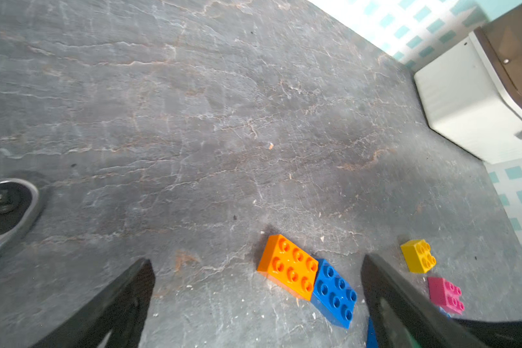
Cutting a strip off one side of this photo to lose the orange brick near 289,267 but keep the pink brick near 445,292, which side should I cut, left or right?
Left.

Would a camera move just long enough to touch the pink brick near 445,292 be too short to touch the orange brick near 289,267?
No.

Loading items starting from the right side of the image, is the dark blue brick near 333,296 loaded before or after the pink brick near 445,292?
After.

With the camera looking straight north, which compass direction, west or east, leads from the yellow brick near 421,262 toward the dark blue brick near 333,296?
West.

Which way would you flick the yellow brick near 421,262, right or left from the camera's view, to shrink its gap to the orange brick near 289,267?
Left.

